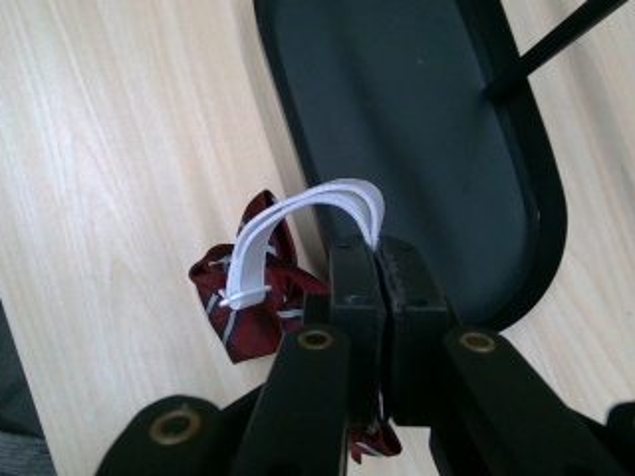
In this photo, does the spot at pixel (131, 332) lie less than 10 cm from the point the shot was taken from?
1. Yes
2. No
2
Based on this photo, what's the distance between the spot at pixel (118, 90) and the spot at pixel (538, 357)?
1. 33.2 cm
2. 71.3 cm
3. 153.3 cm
1
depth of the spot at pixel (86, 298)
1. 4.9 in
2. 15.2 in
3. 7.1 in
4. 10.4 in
4
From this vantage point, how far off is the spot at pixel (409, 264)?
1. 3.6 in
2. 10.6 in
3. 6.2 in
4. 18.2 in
1
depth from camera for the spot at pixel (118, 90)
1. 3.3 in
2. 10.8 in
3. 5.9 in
2
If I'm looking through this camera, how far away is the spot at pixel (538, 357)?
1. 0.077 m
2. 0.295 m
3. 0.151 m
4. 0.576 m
2
